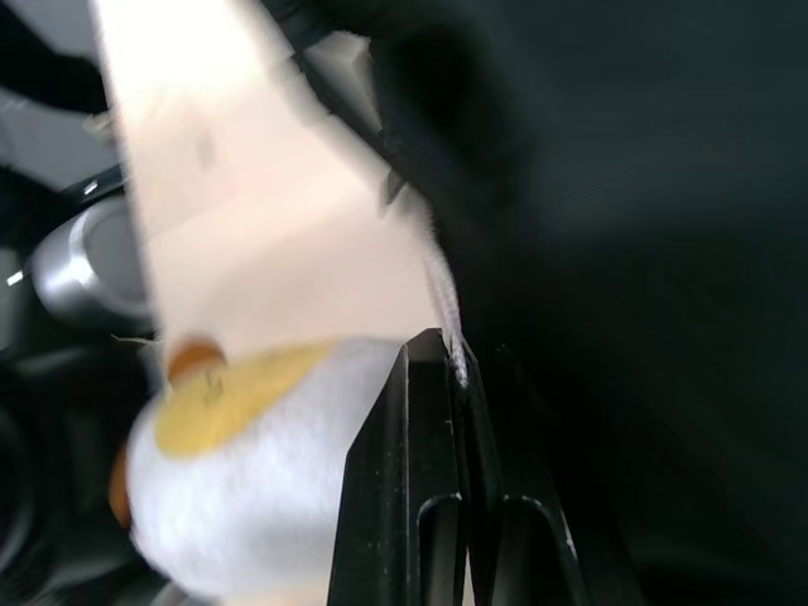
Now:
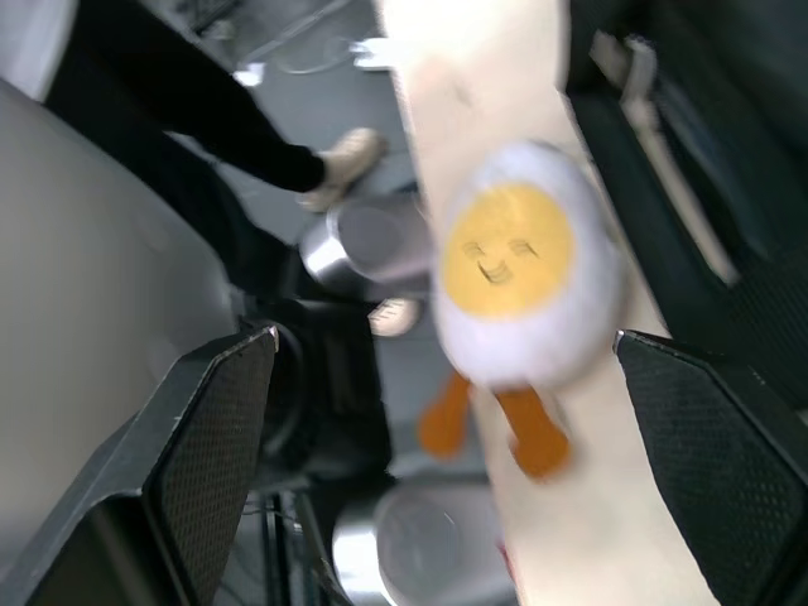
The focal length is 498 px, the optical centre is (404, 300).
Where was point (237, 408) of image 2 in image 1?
on the gripper
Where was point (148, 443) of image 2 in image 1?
on the gripper
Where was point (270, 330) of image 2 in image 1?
on the gripper
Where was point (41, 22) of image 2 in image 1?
out of view
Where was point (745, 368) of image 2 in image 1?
on the gripper
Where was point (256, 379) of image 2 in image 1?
on the gripper
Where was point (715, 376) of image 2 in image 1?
on the gripper
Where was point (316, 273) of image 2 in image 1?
[52, 304]
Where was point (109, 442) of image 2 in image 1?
on the gripper
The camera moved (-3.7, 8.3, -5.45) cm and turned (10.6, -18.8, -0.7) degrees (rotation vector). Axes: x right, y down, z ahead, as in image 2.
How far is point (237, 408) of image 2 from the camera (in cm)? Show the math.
Match in image 1: it moves with the camera, so can't triangulate
Depth ~ 8.2 cm
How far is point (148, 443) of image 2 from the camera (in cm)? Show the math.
Match in image 1: it moves with the camera, so can't triangulate
Depth ~ 6.2 cm
